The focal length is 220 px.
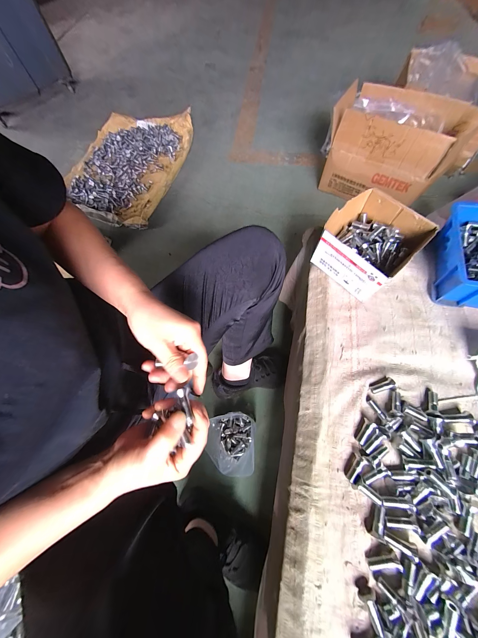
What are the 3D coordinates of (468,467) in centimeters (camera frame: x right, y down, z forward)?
(31.0, 20.0, 29.8)

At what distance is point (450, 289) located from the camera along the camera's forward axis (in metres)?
0.36

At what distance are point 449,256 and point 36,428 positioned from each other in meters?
0.62

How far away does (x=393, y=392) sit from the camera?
0.34 m

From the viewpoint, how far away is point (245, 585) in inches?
17.93

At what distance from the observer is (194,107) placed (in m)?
1.32

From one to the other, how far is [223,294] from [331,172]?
0.84 meters

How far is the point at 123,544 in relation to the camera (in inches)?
9.34

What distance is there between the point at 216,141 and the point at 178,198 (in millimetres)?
453

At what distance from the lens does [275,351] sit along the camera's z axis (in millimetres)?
653

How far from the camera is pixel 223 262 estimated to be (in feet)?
1.20

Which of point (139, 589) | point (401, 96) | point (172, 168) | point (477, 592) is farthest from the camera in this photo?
point (172, 168)

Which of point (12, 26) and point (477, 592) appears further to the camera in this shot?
point (12, 26)

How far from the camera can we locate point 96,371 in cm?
23.6

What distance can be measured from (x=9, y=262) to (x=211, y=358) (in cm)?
55.3

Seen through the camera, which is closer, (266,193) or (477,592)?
(477,592)

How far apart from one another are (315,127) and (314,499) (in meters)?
1.41

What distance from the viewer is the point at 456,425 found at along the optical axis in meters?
0.32

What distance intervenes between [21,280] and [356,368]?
420mm

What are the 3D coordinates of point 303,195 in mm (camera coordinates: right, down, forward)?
(272, -523, 939)

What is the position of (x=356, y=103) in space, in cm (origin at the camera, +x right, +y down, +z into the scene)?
(40.5, -74.1, 76.0)

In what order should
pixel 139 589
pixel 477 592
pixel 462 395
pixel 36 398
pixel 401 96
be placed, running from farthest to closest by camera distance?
pixel 401 96, pixel 462 395, pixel 477 592, pixel 139 589, pixel 36 398

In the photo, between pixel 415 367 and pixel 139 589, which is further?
pixel 415 367
